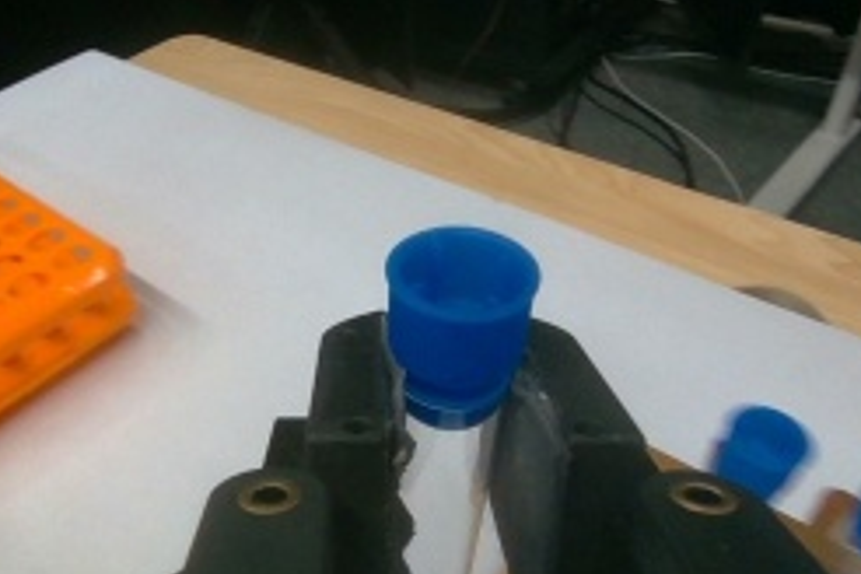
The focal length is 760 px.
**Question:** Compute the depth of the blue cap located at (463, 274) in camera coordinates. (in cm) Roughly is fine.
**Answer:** Approx. 8 centimetres

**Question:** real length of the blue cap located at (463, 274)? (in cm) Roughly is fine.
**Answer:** Approx. 2 centimetres

